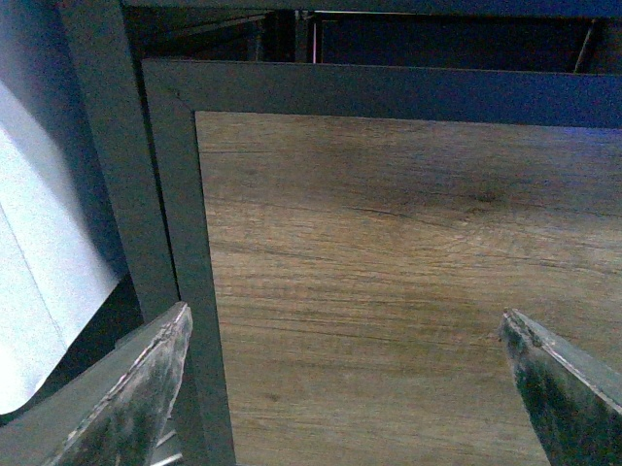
- More than 0.2 m between the camera and the wood panel located at <408, 282>? (Y/N)
- Y
- Work out how far the black frame post located at <186, 273> is from the wood panel located at <408, 282>. Report lengths in m. No need to be exact.
- 0.15 m
- Could you estimate how far the black frame post located at <186, 273> is from the camera, in m? No need to be exact.
- 0.27 m
- Camera-to-surface at <422, 173> range, in m? No need to be exact.
- 0.22 m
- Please determine whether the surface at <377, 329> is closer to the camera than the surface at <342, 127>. (Y/N)
- N
- Report the depth value at the surface at <384, 206>. Report lengths in m. No need to be exact.
- 0.24 m
- Determine whether the surface at <456, 112> is positioned farther from the camera than the surface at <442, 230>. (Y/N)
- N
- how far away is the surface at <145, 114> from the camera in this shot
Report lengths in m. No need to be exact.
- 0.21 m
